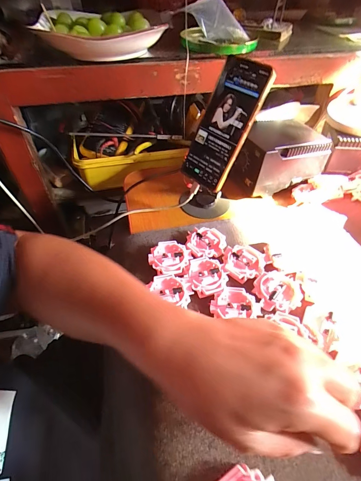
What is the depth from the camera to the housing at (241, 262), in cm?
35.9
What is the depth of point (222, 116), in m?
0.365
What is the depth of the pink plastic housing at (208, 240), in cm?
38.2
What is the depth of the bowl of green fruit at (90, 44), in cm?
40.9
